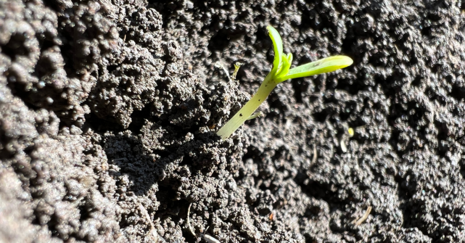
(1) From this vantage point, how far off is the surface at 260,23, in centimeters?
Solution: About 12 cm from the camera.
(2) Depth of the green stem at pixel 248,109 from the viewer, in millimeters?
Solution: It's roughly 98 mm from the lens.
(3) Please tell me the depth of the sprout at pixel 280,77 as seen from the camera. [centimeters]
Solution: About 9 cm.
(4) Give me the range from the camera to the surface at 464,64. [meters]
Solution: Estimated at 0.13 m.
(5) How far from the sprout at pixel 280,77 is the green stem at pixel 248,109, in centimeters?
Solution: Just about 1 cm.
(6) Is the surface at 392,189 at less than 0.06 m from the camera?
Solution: Nope.
